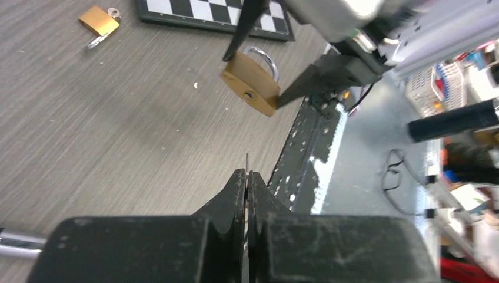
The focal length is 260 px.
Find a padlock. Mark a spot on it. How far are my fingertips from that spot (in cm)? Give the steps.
Where the fingertips would meet: pixel (244, 173), depth ≈ 14.9 cm
Padlock: pixel (248, 79), depth ≈ 25.2 cm
Forward = object depth − fingertip depth = 25.2 − 14.9 = 10.3 cm
Right of the fingertips ≈ 0.2 cm
Down from the fingertips ≈ -8.0 cm
Straight-line distance = √(forward² + right² + down²) = √(10.3² + 0.2² + (-8.0)²) = 13.0 cm
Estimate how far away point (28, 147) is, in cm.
27.2
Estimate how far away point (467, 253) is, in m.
0.752
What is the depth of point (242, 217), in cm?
8.4
